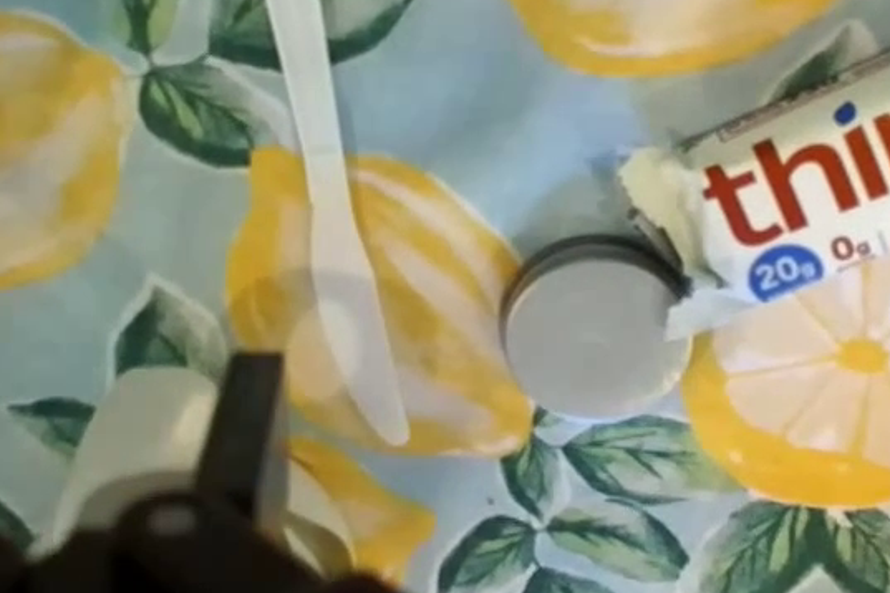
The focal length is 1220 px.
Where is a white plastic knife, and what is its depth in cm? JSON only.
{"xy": [343, 280], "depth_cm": 28.5}
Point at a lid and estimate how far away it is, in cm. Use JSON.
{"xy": [594, 355], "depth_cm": 28.0}
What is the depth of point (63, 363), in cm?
30.0
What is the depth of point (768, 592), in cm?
31.2
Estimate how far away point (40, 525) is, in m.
0.322
